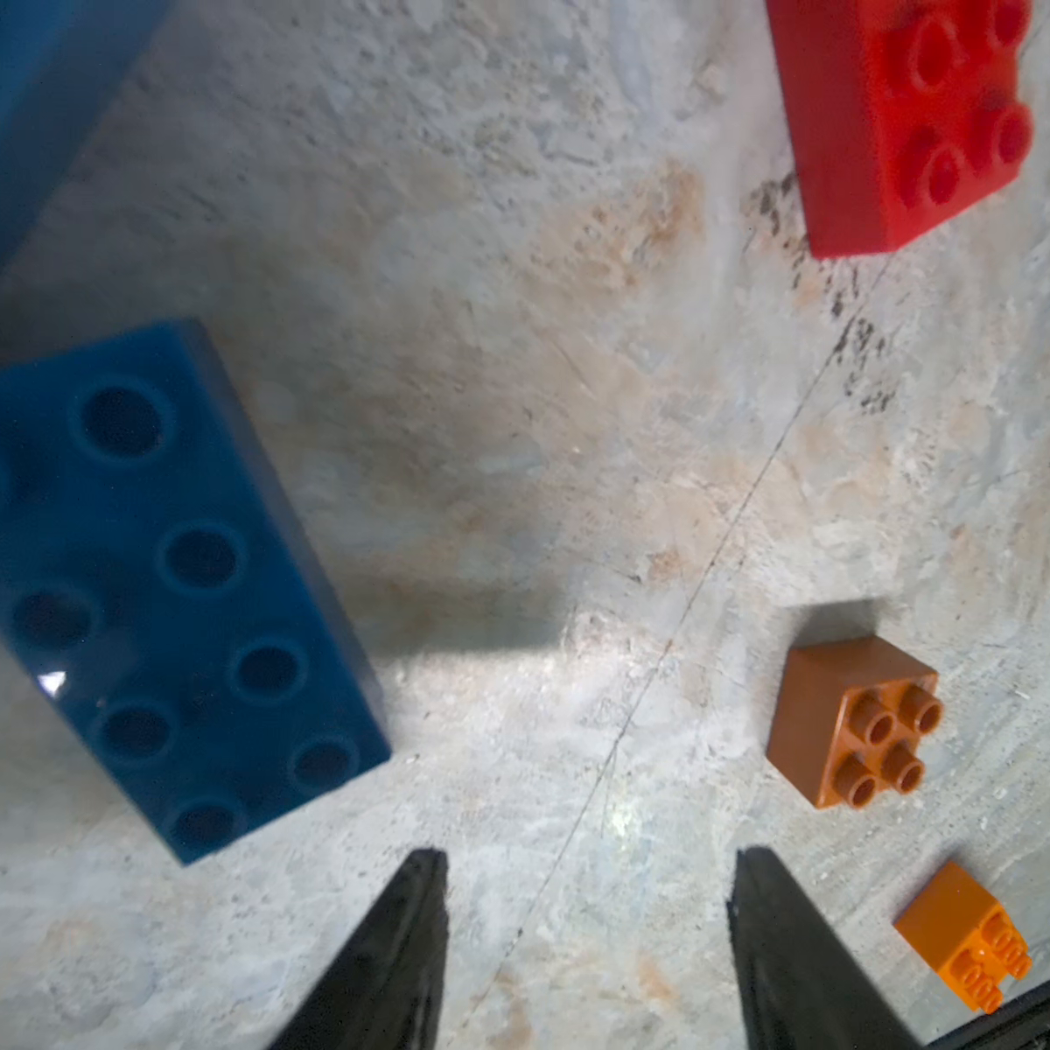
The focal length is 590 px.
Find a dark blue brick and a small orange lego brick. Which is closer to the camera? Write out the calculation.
Dark blue brick: at (83, 483), depth ≈ 6.5 cm
Small orange lego brick: at (958, 927), depth ≈ 20.3 cm
Depths: 6.5 < 20.3
Closer to the camera: dark blue brick
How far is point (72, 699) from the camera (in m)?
0.07
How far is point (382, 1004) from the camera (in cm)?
6.5
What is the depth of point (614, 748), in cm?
13.5
